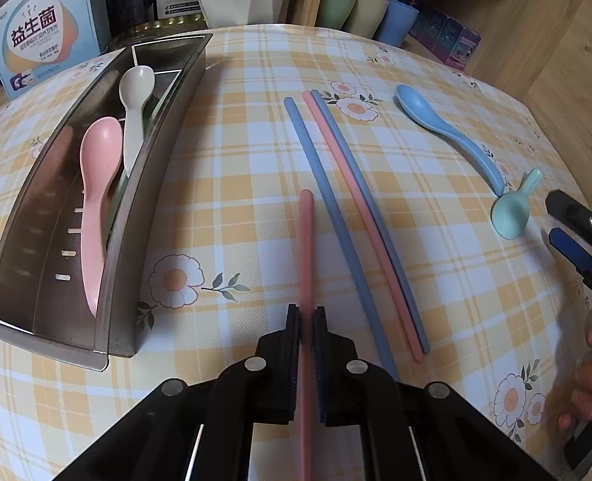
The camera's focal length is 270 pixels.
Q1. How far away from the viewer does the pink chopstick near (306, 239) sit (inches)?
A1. About 5.9 inches.

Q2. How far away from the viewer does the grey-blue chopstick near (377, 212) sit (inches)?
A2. About 6.5 inches.

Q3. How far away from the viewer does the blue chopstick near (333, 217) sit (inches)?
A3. About 6.3 inches.

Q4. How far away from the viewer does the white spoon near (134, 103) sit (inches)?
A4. About 6.7 inches.

